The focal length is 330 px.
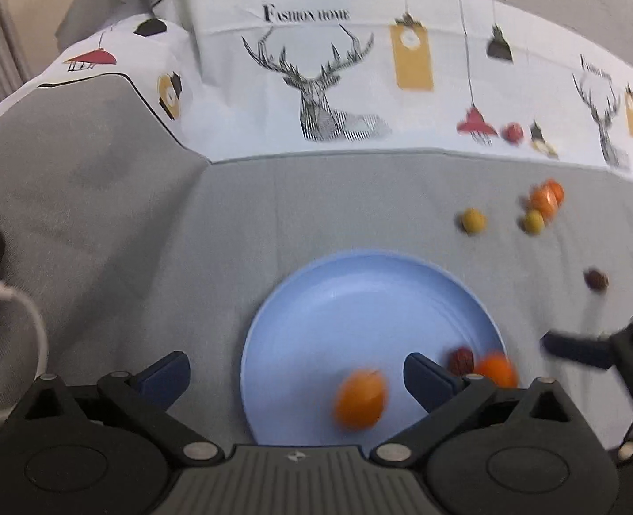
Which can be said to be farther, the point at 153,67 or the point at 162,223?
the point at 153,67

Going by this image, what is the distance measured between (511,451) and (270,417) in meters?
0.175

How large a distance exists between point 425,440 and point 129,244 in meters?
0.222

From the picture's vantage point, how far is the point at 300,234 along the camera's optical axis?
1.043 feet

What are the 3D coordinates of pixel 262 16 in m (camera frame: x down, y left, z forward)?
(-0.351, 0.072, 0.379)

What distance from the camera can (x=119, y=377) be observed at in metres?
0.085

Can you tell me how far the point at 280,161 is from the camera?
388 millimetres

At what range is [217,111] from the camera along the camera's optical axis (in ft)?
1.382

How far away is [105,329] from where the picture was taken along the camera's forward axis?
0.595 feet

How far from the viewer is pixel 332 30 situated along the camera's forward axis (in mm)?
403

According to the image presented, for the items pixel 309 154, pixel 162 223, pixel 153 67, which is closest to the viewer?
pixel 162 223

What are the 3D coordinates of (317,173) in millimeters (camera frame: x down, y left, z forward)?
(-98, -1, 376)

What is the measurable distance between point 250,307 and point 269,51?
1.219 ft

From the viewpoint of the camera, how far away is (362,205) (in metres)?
0.347

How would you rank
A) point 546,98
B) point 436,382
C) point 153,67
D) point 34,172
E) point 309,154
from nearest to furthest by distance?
point 436,382 → point 34,172 → point 153,67 → point 309,154 → point 546,98

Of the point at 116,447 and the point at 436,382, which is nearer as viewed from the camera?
the point at 116,447

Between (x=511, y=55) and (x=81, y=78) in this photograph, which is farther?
(x=511, y=55)

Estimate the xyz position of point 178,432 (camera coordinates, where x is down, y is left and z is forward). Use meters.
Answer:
(0.039, 0.031, 0.062)

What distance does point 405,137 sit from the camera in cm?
43.0

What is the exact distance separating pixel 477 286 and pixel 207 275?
25.0cm

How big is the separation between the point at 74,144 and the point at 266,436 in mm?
248

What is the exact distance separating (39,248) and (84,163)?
83 millimetres

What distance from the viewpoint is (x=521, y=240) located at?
0.325m
